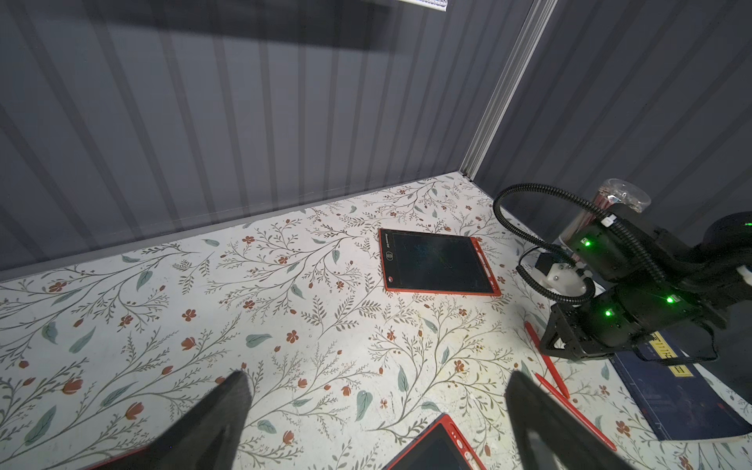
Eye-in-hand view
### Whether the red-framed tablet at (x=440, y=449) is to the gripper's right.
yes

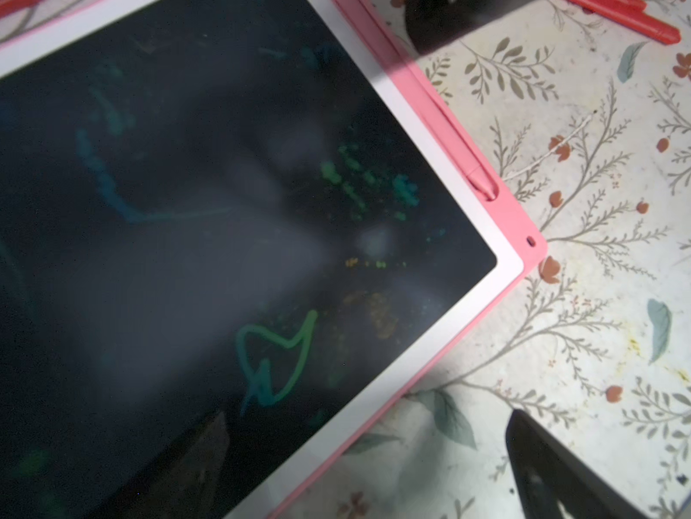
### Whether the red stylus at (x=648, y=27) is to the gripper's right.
yes

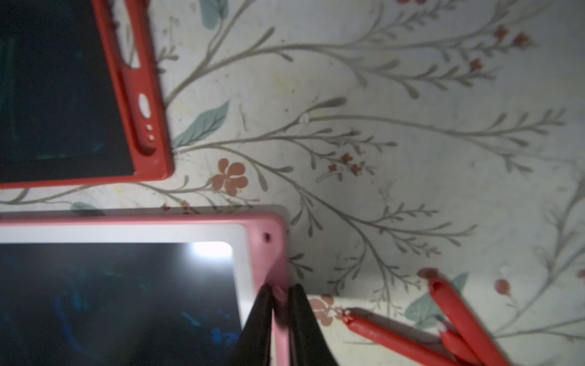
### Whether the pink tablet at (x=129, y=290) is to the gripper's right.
no

